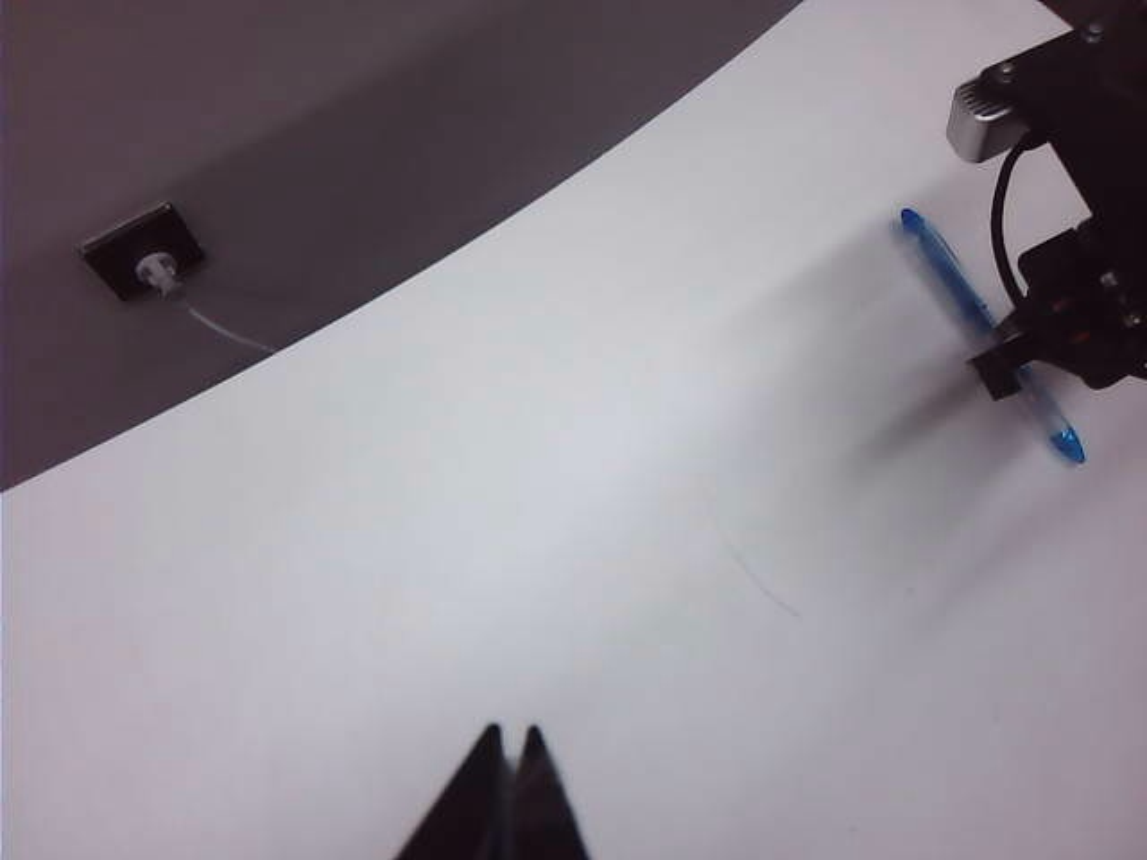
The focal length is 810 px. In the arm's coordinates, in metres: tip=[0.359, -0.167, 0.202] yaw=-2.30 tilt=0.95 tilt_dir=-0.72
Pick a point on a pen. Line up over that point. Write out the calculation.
Pen: at (947, 283)
Where the gripper would land: (562, 803)
Error right in the picture ≈ 0.190 m
Error up in the picture ≈ 0.251 m
Picture right, in the arm's axes = (cos(yaw), sin(yaw)) = (cos(-2.30), sin(-2.30)) = (-0.666, -0.746)
Picture up, in the arm's axes = (-sin(yaw), cos(yaw)) = (0.746, -0.666)
Move = error right × picture right + error up × picture up = 0.190 × (-0.666, -0.746) + 0.251 × (0.746, -0.666) = (0.061, -0.309) m
New position = tip + move = (0.359, -0.167) + (0.061, -0.309) = (0.420, -0.476) m
Distance to move = √(0.061² + (-0.309)²) = 0.315 m
Lined up before moving (within 0.02 m)? 0.315 ≥ 0.02, so no
